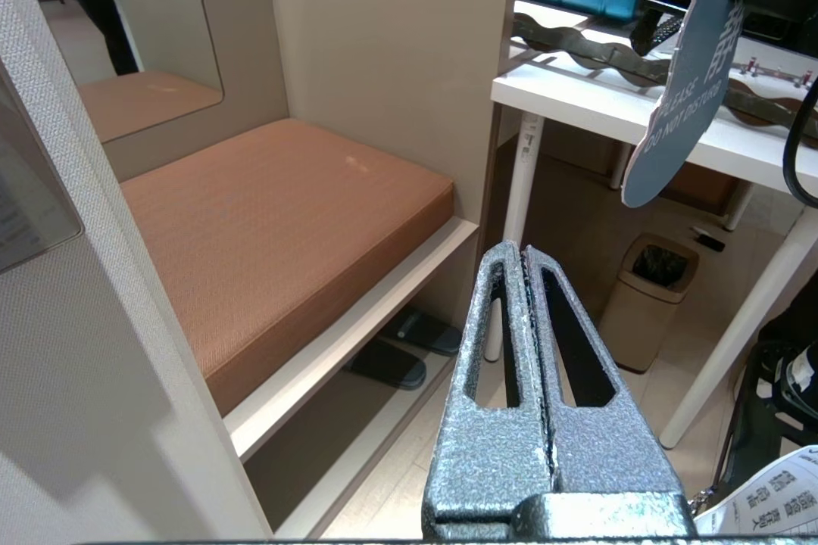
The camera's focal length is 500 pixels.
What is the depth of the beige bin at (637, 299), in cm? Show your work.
Real size ~ 14.6 cm
Edge pixels: (613, 288), (671, 315)
Size in pixels = sqrt((671 - 613)**2 + (315 - 288)**2) = 64 px
Depth = focal length * real size / size in pixels = 500 * 14.6 / 64 = 114.1 cm
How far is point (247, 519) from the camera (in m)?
0.47
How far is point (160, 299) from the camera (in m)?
0.31
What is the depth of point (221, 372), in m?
0.58
